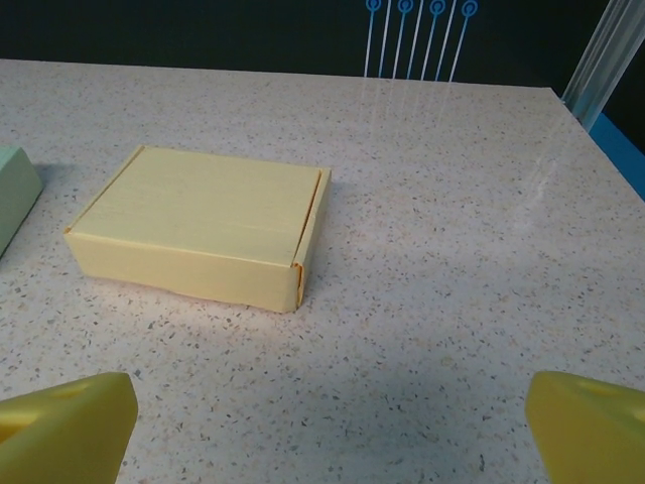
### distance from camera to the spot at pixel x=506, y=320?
approximately 10.2 inches

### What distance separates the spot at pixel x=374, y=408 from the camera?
approximately 8.5 inches

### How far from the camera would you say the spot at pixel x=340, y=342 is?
approximately 9.6 inches

